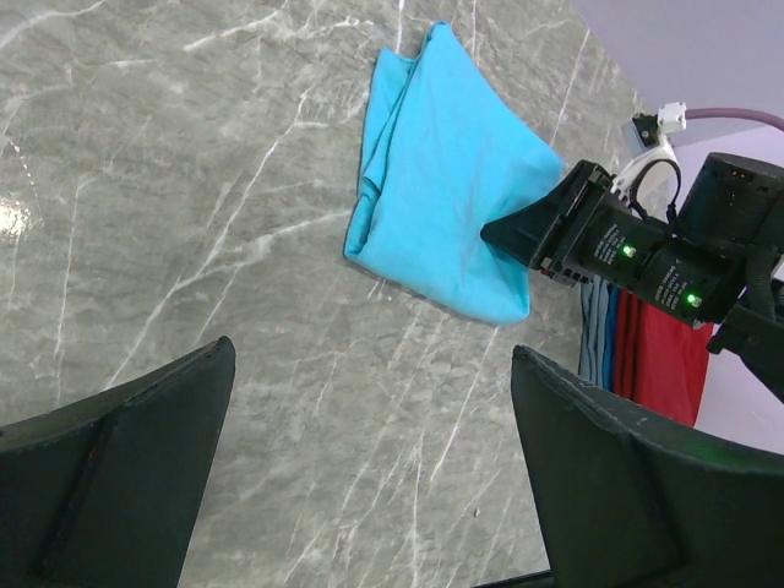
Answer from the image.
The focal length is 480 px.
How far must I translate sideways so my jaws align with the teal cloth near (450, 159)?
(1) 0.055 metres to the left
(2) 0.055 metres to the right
(2) 0.055 metres to the right
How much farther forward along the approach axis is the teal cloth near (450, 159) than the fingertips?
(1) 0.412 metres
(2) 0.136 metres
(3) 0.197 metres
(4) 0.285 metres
(4) 0.285 metres
